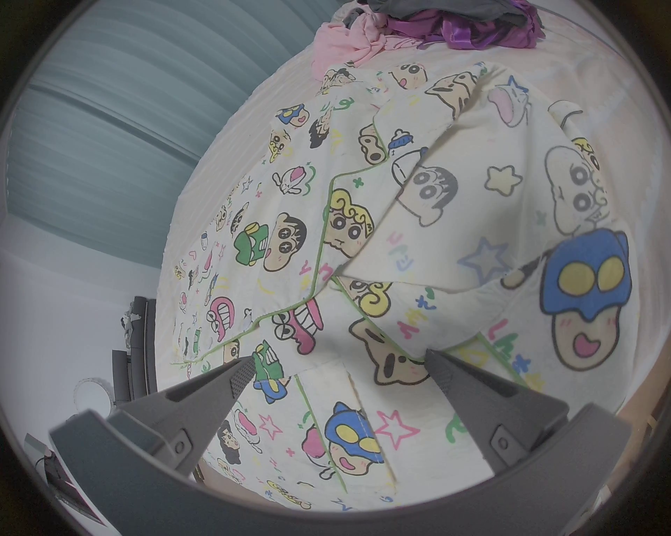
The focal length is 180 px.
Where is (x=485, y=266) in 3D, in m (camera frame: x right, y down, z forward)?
(0.071, -0.001, 0.070)

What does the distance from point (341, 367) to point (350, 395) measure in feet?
0.06

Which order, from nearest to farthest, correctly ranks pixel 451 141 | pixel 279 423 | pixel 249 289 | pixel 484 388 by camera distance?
pixel 484 388
pixel 451 141
pixel 279 423
pixel 249 289

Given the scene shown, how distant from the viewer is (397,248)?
0.11 metres

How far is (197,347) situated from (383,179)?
12.40 inches

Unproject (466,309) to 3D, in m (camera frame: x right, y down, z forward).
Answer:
(0.057, 0.018, 0.067)

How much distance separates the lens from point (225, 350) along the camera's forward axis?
174 millimetres

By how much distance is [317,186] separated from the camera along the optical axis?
148 mm

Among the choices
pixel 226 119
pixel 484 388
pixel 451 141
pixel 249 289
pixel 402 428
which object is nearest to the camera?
pixel 484 388

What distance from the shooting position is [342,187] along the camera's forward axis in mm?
124

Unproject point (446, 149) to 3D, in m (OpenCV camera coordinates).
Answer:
(0.073, -0.079, 0.094)

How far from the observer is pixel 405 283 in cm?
9.5

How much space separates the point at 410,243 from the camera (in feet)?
0.33

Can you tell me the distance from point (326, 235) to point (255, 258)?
9.9 cm

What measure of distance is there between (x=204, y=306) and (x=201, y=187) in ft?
1.72

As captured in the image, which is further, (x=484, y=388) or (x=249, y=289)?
(x=249, y=289)

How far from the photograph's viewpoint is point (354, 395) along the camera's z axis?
9.0 centimetres

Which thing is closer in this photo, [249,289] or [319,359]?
[319,359]

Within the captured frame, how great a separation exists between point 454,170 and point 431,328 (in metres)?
0.10

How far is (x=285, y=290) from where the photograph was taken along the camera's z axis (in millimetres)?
138

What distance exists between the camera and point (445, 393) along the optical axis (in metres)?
0.06

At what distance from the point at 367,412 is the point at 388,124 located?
193mm

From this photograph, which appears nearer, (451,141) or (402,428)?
(402,428)
